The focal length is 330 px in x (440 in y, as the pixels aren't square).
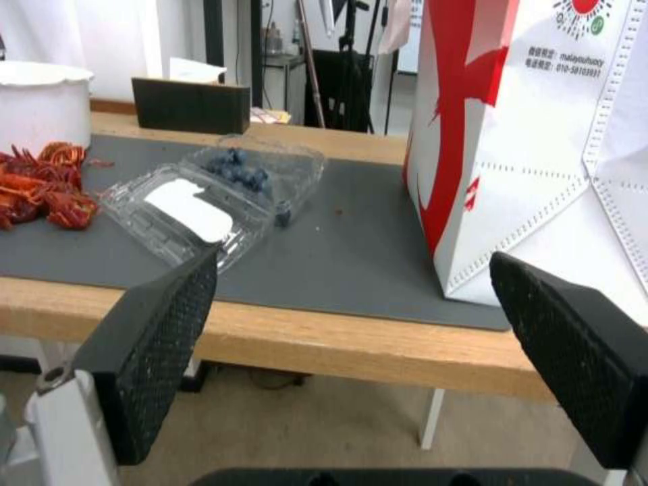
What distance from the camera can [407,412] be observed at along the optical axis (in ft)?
3.934

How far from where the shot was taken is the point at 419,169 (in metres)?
0.380

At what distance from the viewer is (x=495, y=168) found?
0.254 meters

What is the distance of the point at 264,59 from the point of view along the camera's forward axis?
5.699 feet

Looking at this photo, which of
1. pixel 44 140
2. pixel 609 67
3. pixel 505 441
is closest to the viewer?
pixel 609 67

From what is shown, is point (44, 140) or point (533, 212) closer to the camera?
point (533, 212)

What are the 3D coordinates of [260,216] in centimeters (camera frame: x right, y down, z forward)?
(-7.0, -2.3, 35.3)

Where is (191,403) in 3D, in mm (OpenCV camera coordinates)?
(-471, 421, 1154)

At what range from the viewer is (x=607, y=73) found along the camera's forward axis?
0.231 m

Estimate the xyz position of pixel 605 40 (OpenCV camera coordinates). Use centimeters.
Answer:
(19.5, -10.7, 22.5)

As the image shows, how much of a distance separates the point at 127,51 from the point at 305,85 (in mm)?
2024

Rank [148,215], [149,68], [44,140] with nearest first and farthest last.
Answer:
[148,215] < [44,140] < [149,68]

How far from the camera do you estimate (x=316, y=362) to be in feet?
0.810

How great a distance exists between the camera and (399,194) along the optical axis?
50.4 cm

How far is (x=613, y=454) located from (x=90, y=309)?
1.017 feet

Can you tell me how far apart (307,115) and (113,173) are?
2420 mm

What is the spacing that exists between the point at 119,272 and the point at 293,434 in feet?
3.052

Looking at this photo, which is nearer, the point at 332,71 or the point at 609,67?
the point at 609,67

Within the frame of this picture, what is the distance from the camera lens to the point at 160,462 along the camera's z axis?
0.998 m

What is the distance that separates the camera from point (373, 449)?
1.081 m

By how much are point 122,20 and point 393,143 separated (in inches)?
26.36

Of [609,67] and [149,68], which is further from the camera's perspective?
[149,68]

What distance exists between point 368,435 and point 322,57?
2.211 meters
